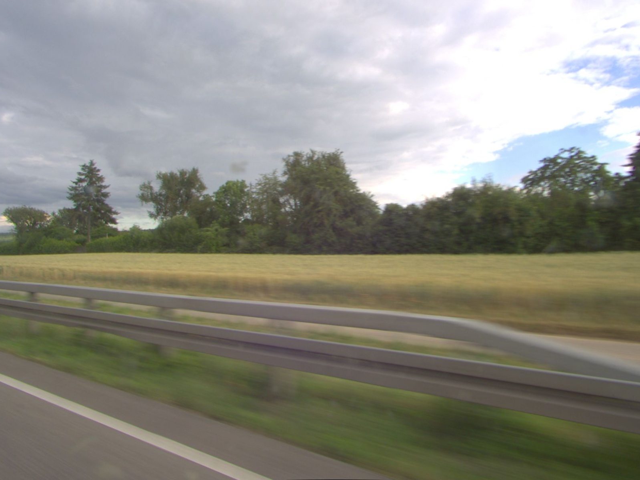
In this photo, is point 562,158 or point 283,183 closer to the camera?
point 562,158

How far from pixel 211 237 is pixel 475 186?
32765 mm

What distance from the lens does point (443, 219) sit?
35357 millimetres

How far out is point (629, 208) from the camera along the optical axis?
1132 inches

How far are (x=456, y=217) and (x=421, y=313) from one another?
24.3m

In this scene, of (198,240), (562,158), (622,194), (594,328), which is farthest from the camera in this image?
(198,240)

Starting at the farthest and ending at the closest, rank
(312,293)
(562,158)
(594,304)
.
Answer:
(562,158)
(312,293)
(594,304)

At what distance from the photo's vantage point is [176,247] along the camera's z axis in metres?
56.0

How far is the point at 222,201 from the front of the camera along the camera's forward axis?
58.9 metres

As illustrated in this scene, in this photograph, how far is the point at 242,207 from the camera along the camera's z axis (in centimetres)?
6070

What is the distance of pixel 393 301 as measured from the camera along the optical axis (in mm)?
13392

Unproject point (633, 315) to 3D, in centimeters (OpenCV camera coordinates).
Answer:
(808, 186, 979)

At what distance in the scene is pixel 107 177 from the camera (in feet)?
230

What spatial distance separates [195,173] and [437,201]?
176 feet

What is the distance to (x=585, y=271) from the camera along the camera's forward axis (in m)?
15.8

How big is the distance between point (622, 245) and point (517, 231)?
7412 millimetres

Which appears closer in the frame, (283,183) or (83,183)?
(283,183)

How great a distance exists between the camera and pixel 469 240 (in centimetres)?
3456

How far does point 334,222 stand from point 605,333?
3759 centimetres

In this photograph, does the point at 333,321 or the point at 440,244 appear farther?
the point at 440,244

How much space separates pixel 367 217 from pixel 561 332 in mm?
34239

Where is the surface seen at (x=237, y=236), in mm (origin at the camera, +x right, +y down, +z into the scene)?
(-11248, -453, 54432)

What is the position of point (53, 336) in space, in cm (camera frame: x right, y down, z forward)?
(-491, 170, 737)
